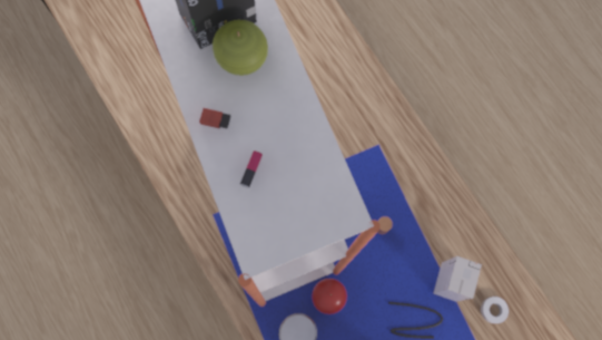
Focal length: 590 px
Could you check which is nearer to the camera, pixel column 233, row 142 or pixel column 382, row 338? pixel column 233, row 142
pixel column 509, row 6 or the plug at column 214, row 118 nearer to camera the plug at column 214, row 118
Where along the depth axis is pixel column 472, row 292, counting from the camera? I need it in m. around 1.25 m
